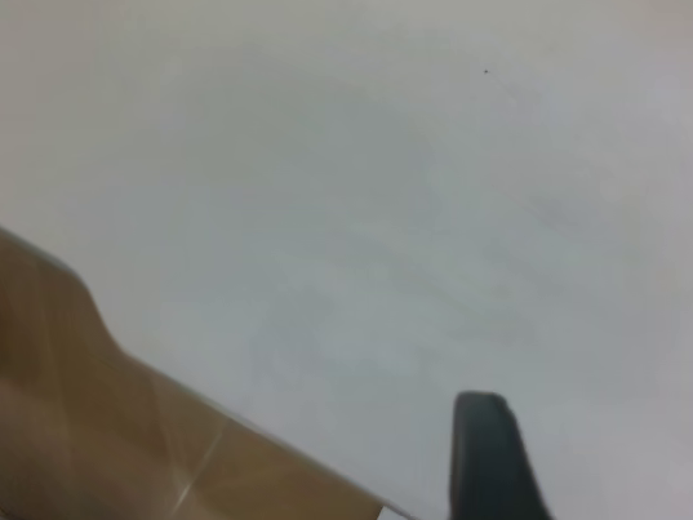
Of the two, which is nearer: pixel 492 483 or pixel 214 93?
pixel 492 483

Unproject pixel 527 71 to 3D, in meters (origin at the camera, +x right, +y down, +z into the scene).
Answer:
(0.112, -0.117, 0.493)

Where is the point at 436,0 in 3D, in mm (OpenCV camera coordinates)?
(57, -166, 504)

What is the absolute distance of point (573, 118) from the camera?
48.5 centimetres

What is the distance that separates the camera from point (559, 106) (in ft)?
1.60

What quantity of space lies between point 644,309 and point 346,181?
181 mm

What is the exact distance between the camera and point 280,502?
0.42m

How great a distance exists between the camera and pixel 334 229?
443mm

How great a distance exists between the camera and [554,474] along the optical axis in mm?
410

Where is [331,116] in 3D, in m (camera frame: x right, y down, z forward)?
(-0.009, -0.086, 0.468)

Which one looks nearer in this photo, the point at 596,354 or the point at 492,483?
the point at 492,483

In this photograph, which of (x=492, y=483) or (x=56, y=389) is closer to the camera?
(x=492, y=483)

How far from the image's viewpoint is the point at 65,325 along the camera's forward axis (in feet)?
1.45

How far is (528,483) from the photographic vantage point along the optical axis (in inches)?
3.79

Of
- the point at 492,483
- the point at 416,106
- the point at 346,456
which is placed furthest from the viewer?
the point at 416,106

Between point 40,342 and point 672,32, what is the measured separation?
17.09 inches

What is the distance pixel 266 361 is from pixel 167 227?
0.09 m

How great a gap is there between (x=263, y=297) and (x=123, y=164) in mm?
112

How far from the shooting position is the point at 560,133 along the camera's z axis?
480mm

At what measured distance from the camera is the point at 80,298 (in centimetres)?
44.3

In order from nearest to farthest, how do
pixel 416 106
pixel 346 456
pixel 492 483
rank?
pixel 492 483 → pixel 346 456 → pixel 416 106

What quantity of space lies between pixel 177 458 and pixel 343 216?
162 mm

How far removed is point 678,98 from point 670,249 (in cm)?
10.3
